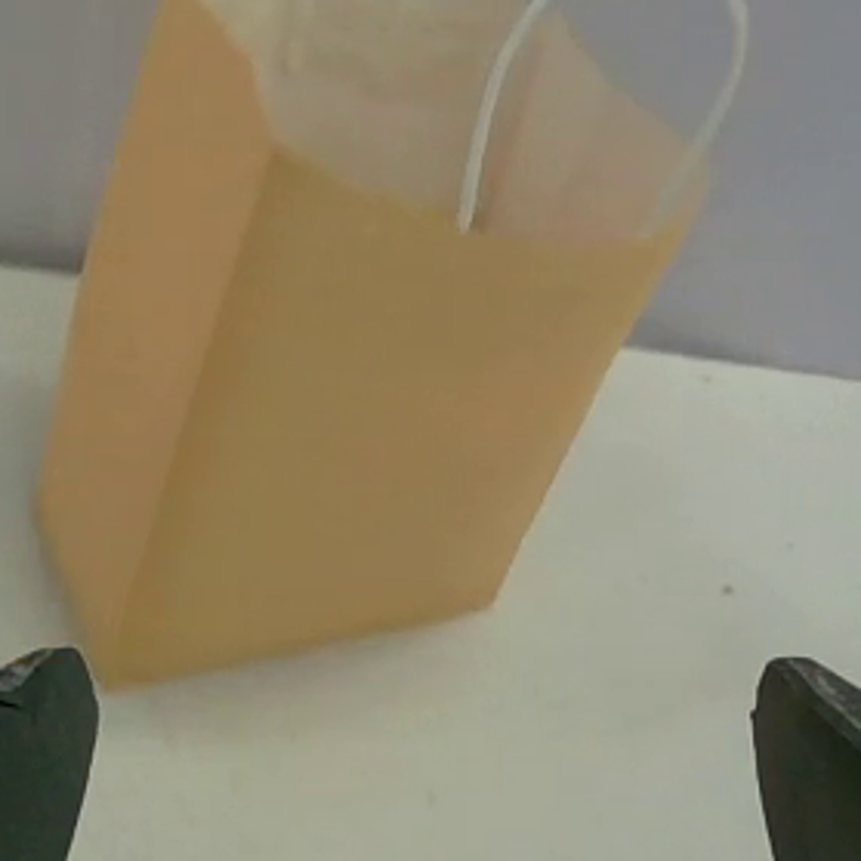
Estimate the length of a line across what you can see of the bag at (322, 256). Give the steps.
True size ≈ 20.8 cm
Edges: (105, 190), (619, 347)
Size in the image = √((619 − 105)² + (347 − 190)²) = 537 px
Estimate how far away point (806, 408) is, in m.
0.877
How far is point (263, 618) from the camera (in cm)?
53.7
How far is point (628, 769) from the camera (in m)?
0.599
